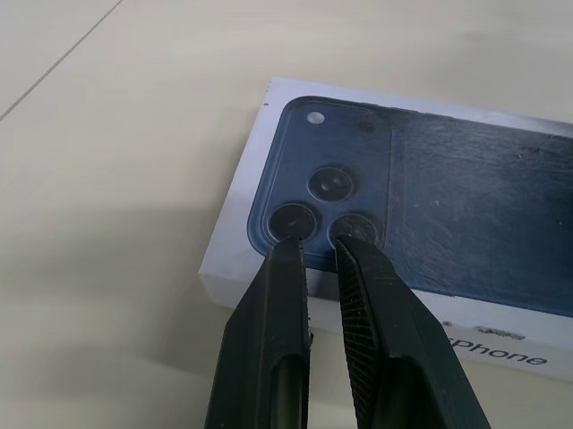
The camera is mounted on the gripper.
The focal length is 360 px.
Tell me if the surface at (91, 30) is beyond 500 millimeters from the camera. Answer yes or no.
no
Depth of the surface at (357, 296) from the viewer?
73 millimeters from the camera.
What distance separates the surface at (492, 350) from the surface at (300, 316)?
Close to 75 millimeters.
